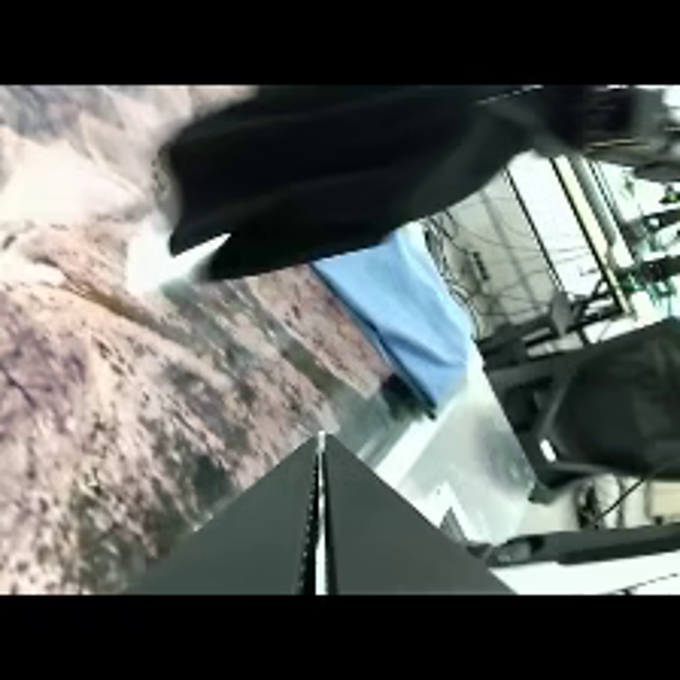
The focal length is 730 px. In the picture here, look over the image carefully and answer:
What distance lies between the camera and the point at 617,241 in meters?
2.698

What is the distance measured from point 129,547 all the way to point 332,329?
0.434 metres

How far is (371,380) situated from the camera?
96.8 cm

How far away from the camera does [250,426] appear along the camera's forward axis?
2.416ft

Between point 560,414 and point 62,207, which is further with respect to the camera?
point 560,414

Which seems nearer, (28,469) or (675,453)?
(28,469)

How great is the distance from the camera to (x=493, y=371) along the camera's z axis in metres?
2.182

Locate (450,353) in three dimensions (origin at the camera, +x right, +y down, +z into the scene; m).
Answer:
(0.194, 0.002, 1.059)

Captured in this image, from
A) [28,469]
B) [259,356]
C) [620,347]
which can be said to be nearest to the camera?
[28,469]

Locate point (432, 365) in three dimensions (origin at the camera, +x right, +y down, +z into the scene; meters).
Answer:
(0.164, 0.020, 1.041)

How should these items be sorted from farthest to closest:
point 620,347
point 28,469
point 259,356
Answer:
point 620,347 → point 259,356 → point 28,469

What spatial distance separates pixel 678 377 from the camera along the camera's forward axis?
1.939 meters

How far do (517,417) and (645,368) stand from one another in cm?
38.5

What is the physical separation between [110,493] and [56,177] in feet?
0.920

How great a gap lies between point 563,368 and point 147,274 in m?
1.630

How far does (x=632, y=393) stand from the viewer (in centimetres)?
201.0

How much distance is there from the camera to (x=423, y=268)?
110.4 cm

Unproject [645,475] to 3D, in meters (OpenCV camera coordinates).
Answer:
(0.932, 0.351, 2.074)

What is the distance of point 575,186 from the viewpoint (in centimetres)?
245.1

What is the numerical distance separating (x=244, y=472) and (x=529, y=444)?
1.508 metres

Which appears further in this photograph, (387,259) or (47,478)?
(387,259)

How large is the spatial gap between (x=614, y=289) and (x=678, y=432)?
0.682 metres

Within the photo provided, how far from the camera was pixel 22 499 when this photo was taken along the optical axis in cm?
51.2
